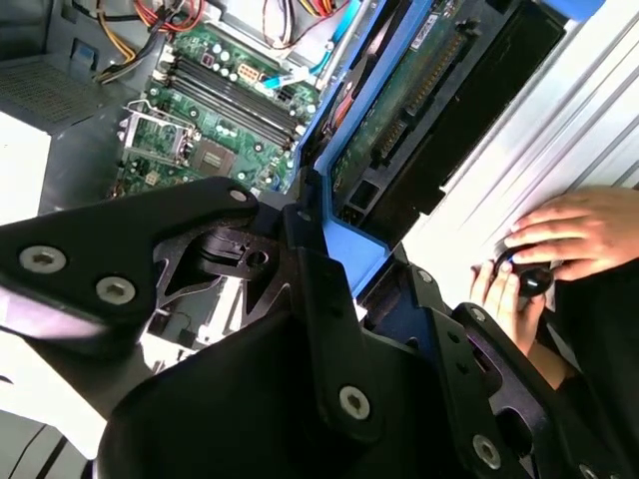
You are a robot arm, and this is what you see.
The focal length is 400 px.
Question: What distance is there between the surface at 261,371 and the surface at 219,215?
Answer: 4.3 centimeters

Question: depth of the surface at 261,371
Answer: 7.1 centimeters

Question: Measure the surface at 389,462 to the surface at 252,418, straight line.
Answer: 2.4 centimeters

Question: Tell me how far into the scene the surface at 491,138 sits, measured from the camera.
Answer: 42.6 centimeters

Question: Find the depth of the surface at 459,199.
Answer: 46.3 centimeters

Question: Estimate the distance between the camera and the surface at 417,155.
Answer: 12.3 centimeters

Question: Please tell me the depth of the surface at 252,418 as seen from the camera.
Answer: 6.3 centimeters

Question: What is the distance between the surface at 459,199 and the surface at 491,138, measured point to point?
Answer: 7.6 centimeters

